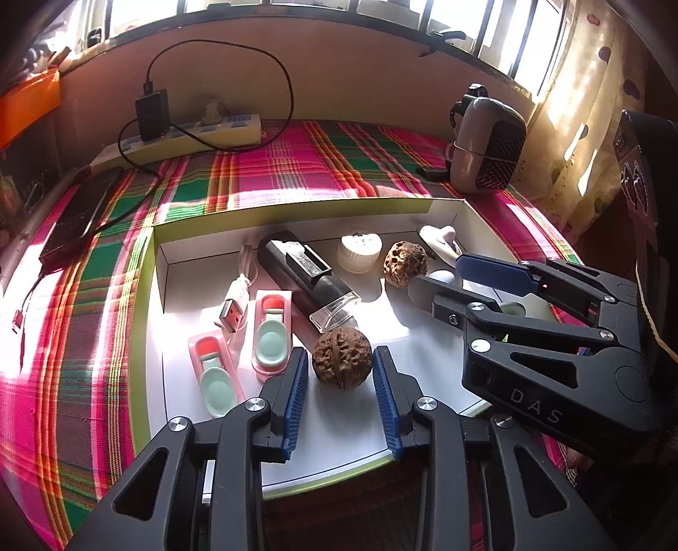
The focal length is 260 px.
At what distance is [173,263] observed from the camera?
15.1 cm

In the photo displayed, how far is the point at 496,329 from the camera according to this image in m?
0.088

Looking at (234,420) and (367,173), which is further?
(367,173)

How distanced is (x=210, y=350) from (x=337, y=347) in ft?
0.189

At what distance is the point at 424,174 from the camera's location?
0.299 meters

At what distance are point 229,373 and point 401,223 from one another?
0.162 meters

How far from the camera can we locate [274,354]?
0.352 feet

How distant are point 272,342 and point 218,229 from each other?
0.083m

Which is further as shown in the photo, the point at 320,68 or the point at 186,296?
the point at 320,68

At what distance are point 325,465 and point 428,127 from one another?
1.906 ft

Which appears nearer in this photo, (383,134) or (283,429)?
(283,429)

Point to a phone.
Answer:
(79, 213)

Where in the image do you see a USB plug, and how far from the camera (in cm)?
(233,307), 12.4 cm

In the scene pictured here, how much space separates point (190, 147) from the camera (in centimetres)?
25.6

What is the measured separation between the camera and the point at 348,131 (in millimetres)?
371

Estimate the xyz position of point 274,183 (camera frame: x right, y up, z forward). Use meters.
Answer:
(-0.062, 0.100, 0.232)

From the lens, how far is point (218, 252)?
0.519ft

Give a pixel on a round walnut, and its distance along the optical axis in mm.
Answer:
[343, 358], 111 mm

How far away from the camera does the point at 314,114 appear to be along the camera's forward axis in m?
0.385

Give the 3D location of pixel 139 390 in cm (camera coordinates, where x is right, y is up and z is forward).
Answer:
(-8.3, -4.3, 7.8)
